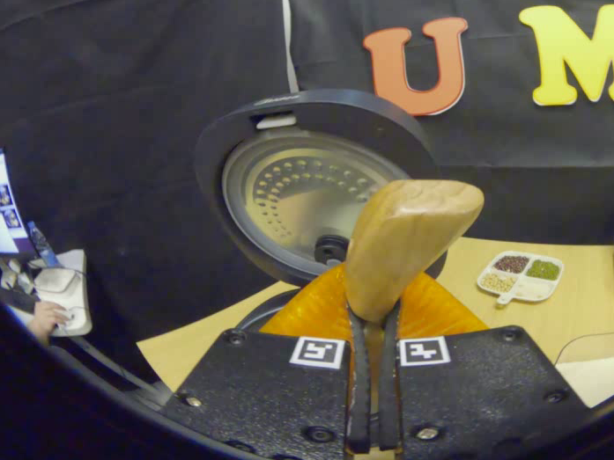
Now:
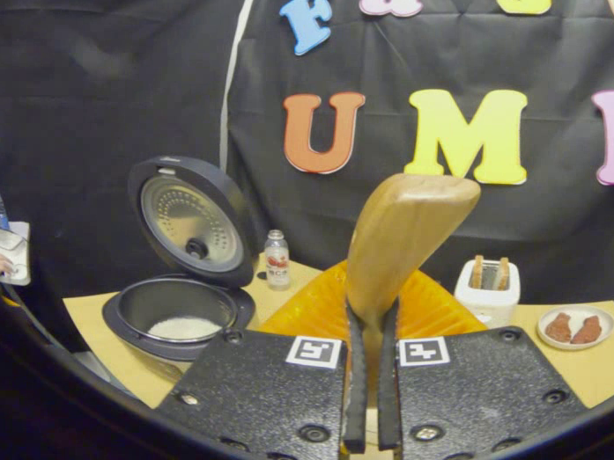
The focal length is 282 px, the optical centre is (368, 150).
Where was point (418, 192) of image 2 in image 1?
moved
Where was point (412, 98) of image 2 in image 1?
[522, 17]
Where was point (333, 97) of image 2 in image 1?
[426, 26]
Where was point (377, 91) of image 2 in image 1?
[479, 12]
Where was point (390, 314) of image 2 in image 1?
on the gripper
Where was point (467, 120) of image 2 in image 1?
[588, 35]
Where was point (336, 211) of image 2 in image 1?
[457, 157]
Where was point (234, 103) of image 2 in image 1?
[301, 57]
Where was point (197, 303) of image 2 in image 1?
hidden
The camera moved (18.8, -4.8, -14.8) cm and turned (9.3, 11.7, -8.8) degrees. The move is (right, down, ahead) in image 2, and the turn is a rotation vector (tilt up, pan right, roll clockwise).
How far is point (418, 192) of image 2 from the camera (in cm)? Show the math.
In image 1: it moved, so can't triangulate
Estimated depth ≈ 8.7 cm
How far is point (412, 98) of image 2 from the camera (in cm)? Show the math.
In image 1: (522, 17)
Lens distortion: too large to triangulate
Estimated depth ≈ 85.9 cm
